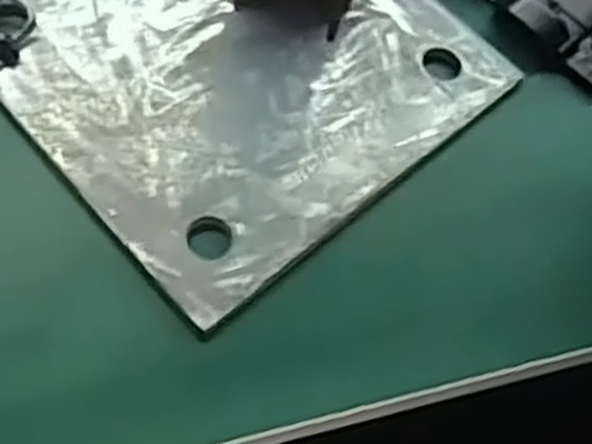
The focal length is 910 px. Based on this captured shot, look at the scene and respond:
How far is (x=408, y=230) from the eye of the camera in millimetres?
392

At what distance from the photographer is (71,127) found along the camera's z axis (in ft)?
1.24

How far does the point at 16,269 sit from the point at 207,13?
0.15 meters

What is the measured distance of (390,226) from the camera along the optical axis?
1.280 ft

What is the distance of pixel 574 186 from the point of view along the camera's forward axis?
42.0cm

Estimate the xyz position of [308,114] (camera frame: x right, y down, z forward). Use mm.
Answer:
(4, -48, 400)

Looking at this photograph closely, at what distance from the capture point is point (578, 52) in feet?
1.45

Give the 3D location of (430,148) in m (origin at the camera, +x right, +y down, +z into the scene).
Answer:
(0.057, -0.032, 0.403)

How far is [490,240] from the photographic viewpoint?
402 mm

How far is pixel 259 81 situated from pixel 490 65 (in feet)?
0.36

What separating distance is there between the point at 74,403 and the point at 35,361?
0.85 inches

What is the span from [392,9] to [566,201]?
0.390ft

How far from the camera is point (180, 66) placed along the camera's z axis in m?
0.40

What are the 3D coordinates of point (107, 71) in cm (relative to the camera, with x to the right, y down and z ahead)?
(-8.4, -6.7, 39.3)

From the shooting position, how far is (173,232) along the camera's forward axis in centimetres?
36.4

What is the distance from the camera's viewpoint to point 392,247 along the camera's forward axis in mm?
387

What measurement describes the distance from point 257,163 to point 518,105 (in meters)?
0.13

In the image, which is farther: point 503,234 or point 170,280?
point 503,234

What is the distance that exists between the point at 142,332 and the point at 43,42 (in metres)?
0.14
